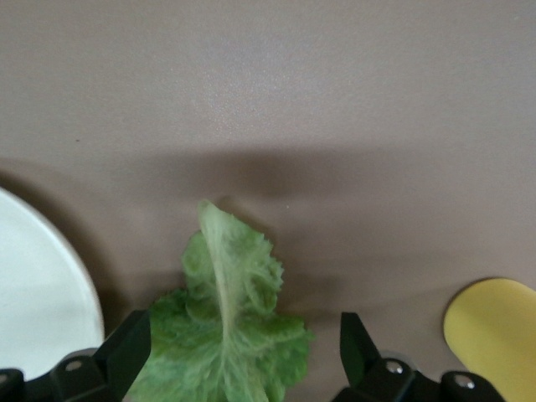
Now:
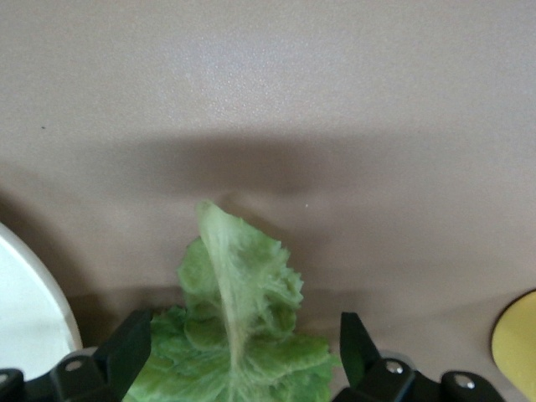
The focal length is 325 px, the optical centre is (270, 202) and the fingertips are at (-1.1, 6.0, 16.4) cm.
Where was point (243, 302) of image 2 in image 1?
[233, 282]
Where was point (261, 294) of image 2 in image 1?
[248, 277]
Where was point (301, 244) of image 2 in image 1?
[283, 238]
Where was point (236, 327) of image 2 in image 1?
[227, 304]
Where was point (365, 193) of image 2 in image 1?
[340, 197]
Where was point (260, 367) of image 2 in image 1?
[247, 338]
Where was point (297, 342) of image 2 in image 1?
[279, 321]
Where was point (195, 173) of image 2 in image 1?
[197, 179]
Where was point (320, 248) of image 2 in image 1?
[299, 241]
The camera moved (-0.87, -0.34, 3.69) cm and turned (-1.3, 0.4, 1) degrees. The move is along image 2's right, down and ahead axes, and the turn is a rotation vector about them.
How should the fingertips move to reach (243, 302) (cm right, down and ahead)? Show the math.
Same point in image 1: (233, 282)
Lens distortion: small
With the camera's turn undone = (233, 282) rotated by (1.3, -0.4, -1) degrees = (232, 275)
Shift in y = 275 − 302 = -27 px
Pixels from centre = 275 − 202 = 73 px
Depth = (focal length × move down − pixels from centre × move ahead) ÷ shift = (325 × (-0.34) − 73 × 3.69) ÷ (-27) = (-110.5 − 269.37) ÷ (-27) = -379.87 ÷ (-27) = 14.1 cm
Right of the camera = (x − centre x) × depth ÷ focal length = (243 − 270) × 14.1 ÷ 325 = -1.2 cm
Down from the camera = (y − centre y) × depth ÷ focal length = (302 − 202) × 14.1 ÷ 325 = 4.3 cm
Offset = (right, down, depth) − fingertips = (-1.2, 4.3, 14.1) − (-1.1, 6.0, 16.4) = (-0.1, -1.7, -2.3) cm
Would closing now pinch that exact spot? no
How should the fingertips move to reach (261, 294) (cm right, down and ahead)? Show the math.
Same point in image 1: (248, 277)
Lens distortion: small
With the camera's turn undone = (248, 277) rotated by (1.3, -0.4, -1) degrees = (247, 270)
Shift in y = 270 − 294 = -24 px
Pixels from centre = 270 − 202 = 68 px
Depth = (focal length × move down − pixels from centre × move ahead) ÷ shift = (325 × (-0.34) − 68 × 3.69) ÷ (-24) = (-110.5 − 250.92) ÷ (-24) = -361.42 ÷ (-24) = 15.1 cm
Right of the camera = (x − centre x) × depth ÷ focal length = (261 − 270) × 15.1 ÷ 325 = -0.4 cm
Down from the camera = (y − centre y) × depth ÷ focal length = (294 − 202) × 15.1 ÷ 325 = 4.3 cm
Offset = (right, down, depth) − fingertips = (-0.4, 4.3, 15.1) − (-1.1, 6.0, 16.4) = (0.7, -1.7, -1.3) cm
Would closing now pinch that exact spot? no
